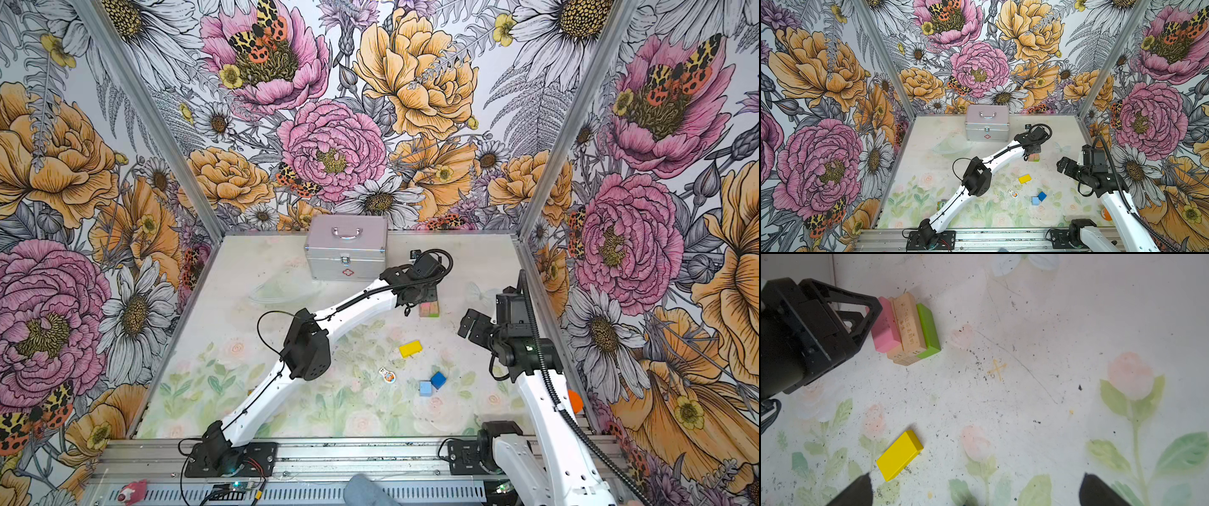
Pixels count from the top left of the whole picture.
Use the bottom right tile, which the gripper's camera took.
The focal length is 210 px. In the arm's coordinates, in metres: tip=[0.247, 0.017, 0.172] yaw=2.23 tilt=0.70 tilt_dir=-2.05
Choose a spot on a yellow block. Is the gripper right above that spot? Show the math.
Yellow block: pixel (900, 456)
Where the gripper would land: (1022, 433)
Gap right in the picture ≈ -0.154 m
Gap up in the picture ≈ -0.030 m
Picture right, in the arm's axes = (cos(yaw), sin(yaw)) = (cos(2.23), sin(2.23)) = (-0.612, 0.790)
Picture up, in the arm's axes = (-sin(yaw), cos(yaw)) = (-0.790, -0.612)
Move = gap right × picture right + gap up × picture up = -0.154 × (-0.612, 0.790) + (-0.030) × (-0.790, -0.612) = (0.118, -0.103) m
Goal = tip + move = (0.247, 0.017) + (0.118, -0.103) = (0.365, -0.086) m
Length of the move = √(0.118² + (-0.103)²) = 0.157 m
Lined up (within 0.02 m)? 0.157 ≥ 0.02, so no
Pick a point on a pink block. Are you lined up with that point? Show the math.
Pink block: pixel (883, 328)
Where the gripper would land: (1022, 433)
Gap right in the picture ≈ -0.154 m
Gap up in the picture ≈ 0.117 m
Picture right, in the arm's axes = (cos(yaw), sin(yaw)) = (cos(2.23), sin(2.23)) = (-0.612, 0.790)
Picture up, in the arm's axes = (-sin(yaw), cos(yaw)) = (-0.790, -0.612)
Move = gap right × picture right + gap up × picture up = -0.154 × (-0.612, 0.790) + 0.117 × (-0.790, -0.612) = (0.002, -0.193) m
Goal = tip + move = (0.247, 0.017) + (0.002, -0.193) = (0.249, -0.176) m
Length of the move = √(0.002² + (-0.193)²) = 0.193 m
Lined up (within 0.02 m)? 0.193 ≥ 0.02, so no
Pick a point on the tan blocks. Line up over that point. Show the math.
Tan blocks: pixel (909, 325)
Where the gripper would land: (1022, 433)
Gap right in the picture ≈ -0.129 m
Gap up in the picture ≈ 0.124 m
Picture right, in the arm's axes = (cos(yaw), sin(yaw)) = (cos(2.23), sin(2.23)) = (-0.612, 0.790)
Picture up, in the arm's axes = (-sin(yaw), cos(yaw)) = (-0.790, -0.612)
Move = gap right × picture right + gap up × picture up = -0.129 × (-0.612, 0.790) + 0.124 × (-0.790, -0.612) = (-0.019, -0.178) m
Goal = tip + move = (0.247, 0.017) + (-0.019, -0.178) = (0.228, -0.161) m
Length of the move = √((-0.019)² + (-0.178)²) = 0.179 m
Lined up before the move (within 0.02 m)? 0.179 ≥ 0.02, so no
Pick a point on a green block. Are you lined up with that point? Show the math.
Green block: pixel (928, 328)
Where the gripper would land: (1022, 433)
Gap right in the picture ≈ -0.114 m
Gap up in the picture ≈ 0.124 m
Picture right, in the arm's axes = (cos(yaw), sin(yaw)) = (cos(2.23), sin(2.23)) = (-0.612, 0.790)
Picture up, in the arm's axes = (-sin(yaw), cos(yaw)) = (-0.790, -0.612)
Move = gap right × picture right + gap up × picture up = -0.114 × (-0.612, 0.790) + 0.124 × (-0.790, -0.612) = (-0.028, -0.166) m
Goal = tip + move = (0.247, 0.017) + (-0.028, -0.166) = (0.219, -0.149) m
Length of the move = √((-0.028)² + (-0.166)²) = 0.168 m
Lined up (within 0.02 m)? 0.168 ≥ 0.02, so no
